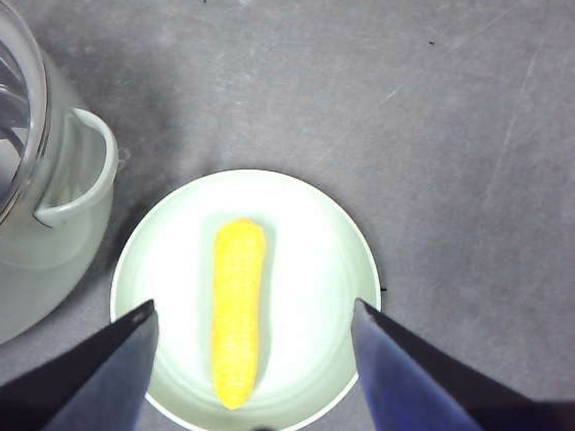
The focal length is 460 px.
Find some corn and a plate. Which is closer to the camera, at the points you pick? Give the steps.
Corn: at (239, 309), depth ~ 32.4 cm
Plate: at (330, 244), depth ~ 36.9 cm
Compare the depths: 32.4 < 36.9
Answer: corn
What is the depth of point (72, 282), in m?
0.334
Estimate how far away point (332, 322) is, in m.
0.354
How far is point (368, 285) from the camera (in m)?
0.348
